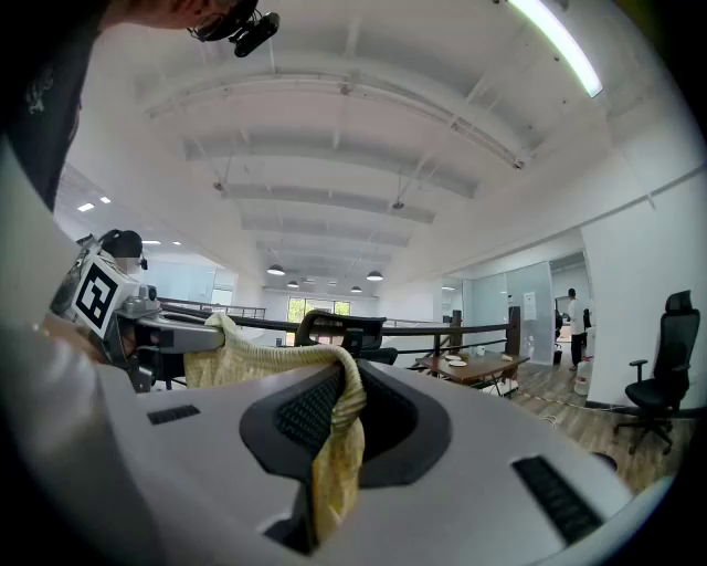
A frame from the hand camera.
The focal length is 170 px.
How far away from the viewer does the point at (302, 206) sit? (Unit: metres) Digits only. 4.182
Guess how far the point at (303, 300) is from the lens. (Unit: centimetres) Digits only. 733.3
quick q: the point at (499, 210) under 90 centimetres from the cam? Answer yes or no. No.
